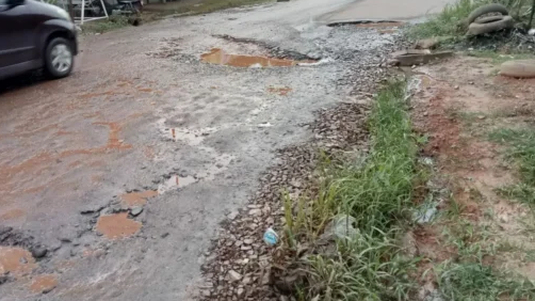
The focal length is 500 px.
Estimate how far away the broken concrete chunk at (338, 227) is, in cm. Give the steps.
Opposite edges: (324, 231), (359, 231)
True size ≈ 21.1 cm
Apparent size = 359 - 324 = 35 px
Distance from the camera = focal length · true size / apparent size = 500 · 21.1 / 35 = 301.4 cm
